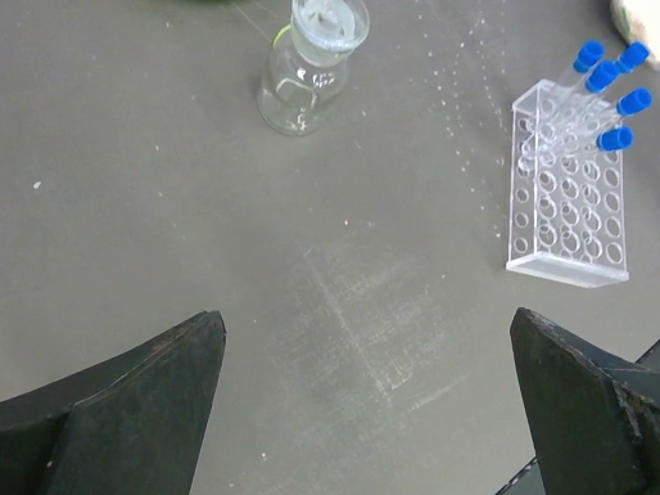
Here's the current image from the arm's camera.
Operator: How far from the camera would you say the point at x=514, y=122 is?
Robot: Around 371 millimeters.
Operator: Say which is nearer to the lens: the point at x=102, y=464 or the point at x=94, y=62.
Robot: I'd say the point at x=102, y=464.
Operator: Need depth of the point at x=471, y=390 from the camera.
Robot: It's about 310 millimeters away.
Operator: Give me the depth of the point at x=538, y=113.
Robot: Depth: 343 millimeters.
